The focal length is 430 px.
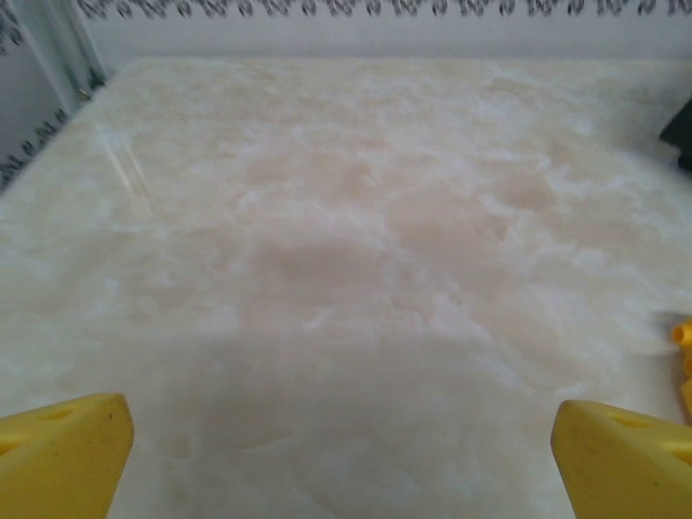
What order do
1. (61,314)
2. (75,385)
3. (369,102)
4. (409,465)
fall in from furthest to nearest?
(369,102), (61,314), (75,385), (409,465)

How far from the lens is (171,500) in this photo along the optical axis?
161 mm

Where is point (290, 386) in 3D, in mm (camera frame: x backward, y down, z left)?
(-191, 55, 22)

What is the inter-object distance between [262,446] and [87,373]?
9.3 centimetres

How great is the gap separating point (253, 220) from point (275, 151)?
74 mm

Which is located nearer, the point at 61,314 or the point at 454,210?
the point at 61,314

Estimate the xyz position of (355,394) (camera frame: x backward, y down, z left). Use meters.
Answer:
(-0.187, 0.058, -0.007)

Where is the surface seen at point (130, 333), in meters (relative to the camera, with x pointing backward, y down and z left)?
(-0.212, 0.035, 0.105)

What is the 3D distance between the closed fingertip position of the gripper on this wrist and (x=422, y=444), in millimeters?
93

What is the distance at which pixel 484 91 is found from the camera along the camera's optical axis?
362 millimetres

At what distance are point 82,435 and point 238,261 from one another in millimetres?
168

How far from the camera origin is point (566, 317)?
0.688ft

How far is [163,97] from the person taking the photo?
0.376 meters

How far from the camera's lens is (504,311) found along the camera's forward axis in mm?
213

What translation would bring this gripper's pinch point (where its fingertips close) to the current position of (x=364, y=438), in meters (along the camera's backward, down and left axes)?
(-0.080, 0.038, -0.010)

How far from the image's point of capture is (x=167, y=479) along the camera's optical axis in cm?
16.6

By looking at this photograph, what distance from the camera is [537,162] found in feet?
0.964

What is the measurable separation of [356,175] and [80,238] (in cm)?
17.9

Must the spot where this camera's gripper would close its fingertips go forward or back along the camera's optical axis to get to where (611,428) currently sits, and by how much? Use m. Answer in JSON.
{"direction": "back", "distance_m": 0.018}

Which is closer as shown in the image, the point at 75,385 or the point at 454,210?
the point at 75,385

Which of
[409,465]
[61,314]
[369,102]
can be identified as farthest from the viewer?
[369,102]

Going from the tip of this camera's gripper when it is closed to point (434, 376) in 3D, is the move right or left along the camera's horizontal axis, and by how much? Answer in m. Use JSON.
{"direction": "right", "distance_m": 0.042}

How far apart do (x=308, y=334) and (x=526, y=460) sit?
0.351 ft

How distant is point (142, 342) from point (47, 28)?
0.366 metres

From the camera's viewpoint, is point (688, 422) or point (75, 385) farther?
point (75, 385)

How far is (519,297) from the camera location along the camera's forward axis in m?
0.218

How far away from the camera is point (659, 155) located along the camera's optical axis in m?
0.294
